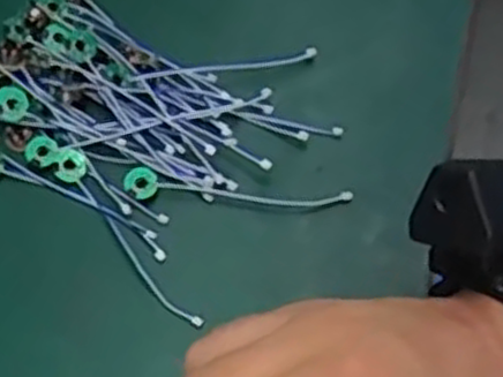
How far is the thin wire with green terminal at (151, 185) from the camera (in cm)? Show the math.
Endpoints: (123, 182), (353, 197)
True size ≈ 11.9 cm
Apparent size = √((353 - 123)² + (197 - 182)²) = 230 px
Focal length ≈ 860 px
Distance from the camera = focal length · true size / apparent size = 860 · 11.9 / 230 = 44.5 cm
